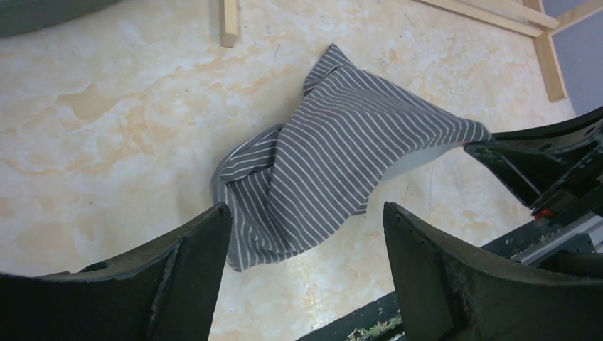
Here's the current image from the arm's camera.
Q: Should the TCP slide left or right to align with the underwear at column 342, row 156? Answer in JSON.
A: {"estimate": "right"}
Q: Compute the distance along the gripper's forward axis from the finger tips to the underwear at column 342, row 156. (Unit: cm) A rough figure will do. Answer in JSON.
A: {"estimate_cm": 10}
